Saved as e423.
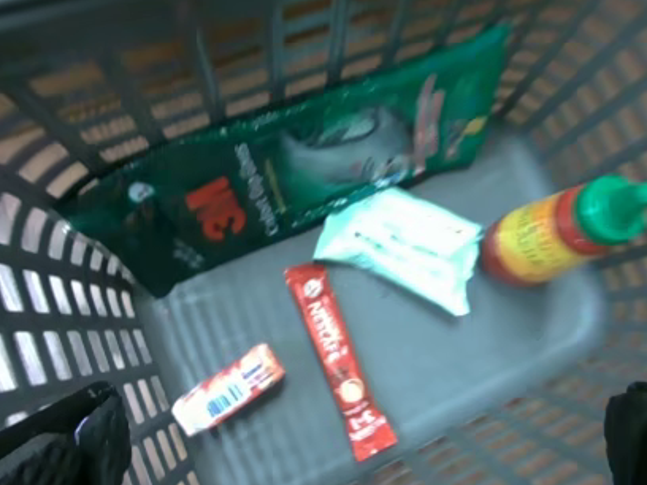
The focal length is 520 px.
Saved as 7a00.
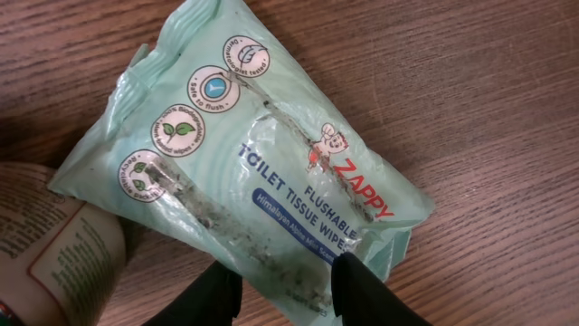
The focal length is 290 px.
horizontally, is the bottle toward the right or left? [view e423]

right

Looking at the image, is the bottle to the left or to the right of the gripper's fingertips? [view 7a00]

left

